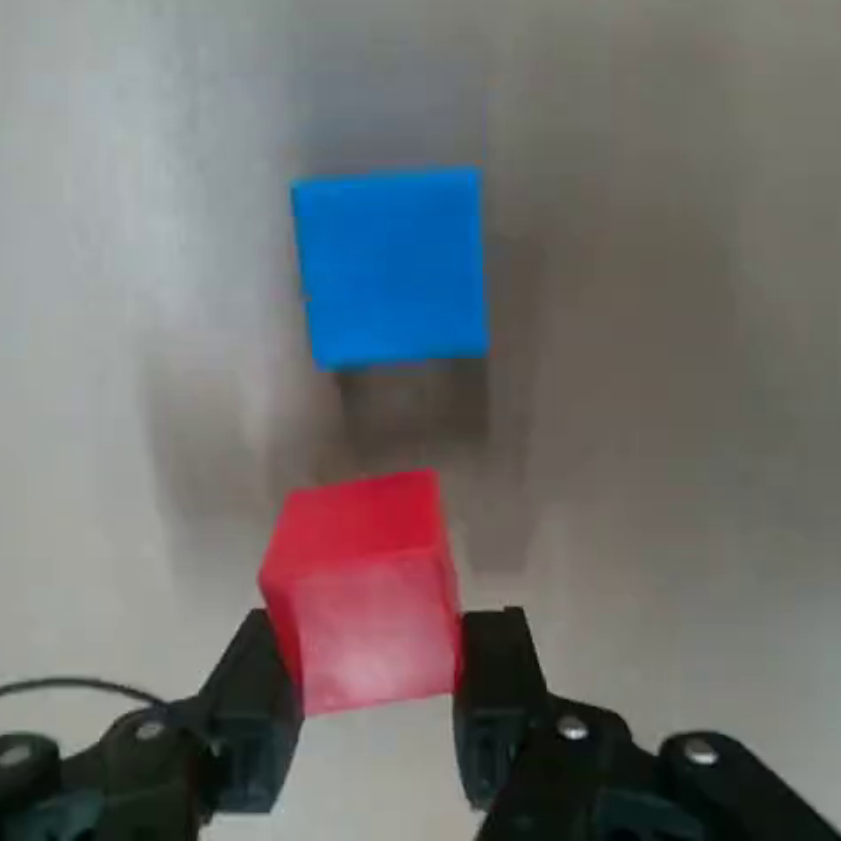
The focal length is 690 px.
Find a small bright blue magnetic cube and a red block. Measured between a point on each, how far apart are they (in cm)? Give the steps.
Small bright blue magnetic cube: pixel (392, 259), depth ≈ 12.7 cm
Red block: pixel (357, 573), depth ≈ 11.6 cm
Gap across the image ≈ 5.6 cm
Depth gap = 12.7 - 11.6 = 1.1 cm
Distance = √(gap across the image² + depth gap²) = √(5.6² + 1.1²) = 5.7 cm
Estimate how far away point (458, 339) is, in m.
0.132
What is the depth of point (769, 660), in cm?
21.0
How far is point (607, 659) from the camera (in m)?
0.205
